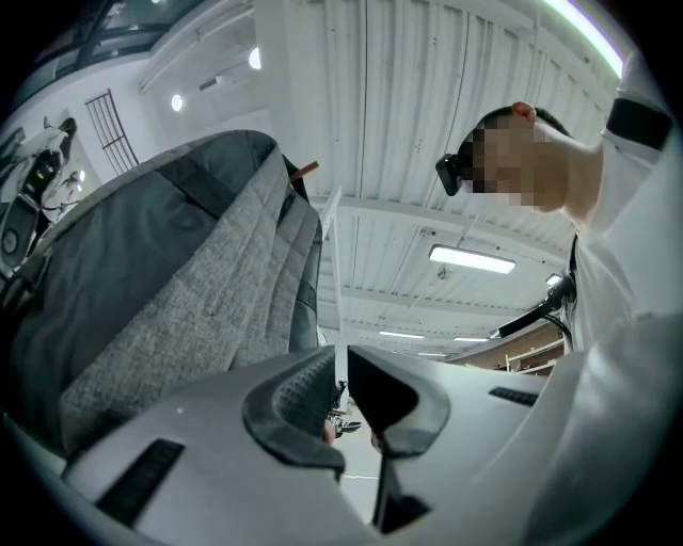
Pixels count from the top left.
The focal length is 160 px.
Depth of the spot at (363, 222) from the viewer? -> Depth: 71.9 inches.
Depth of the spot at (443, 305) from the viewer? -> Depth: 115.8 inches.
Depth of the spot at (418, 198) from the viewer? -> Depth: 58.1 inches.
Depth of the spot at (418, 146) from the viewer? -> Depth: 42.5 inches.
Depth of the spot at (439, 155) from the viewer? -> Depth: 42.6 inches.
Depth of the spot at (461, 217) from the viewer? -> Depth: 57.9 inches.
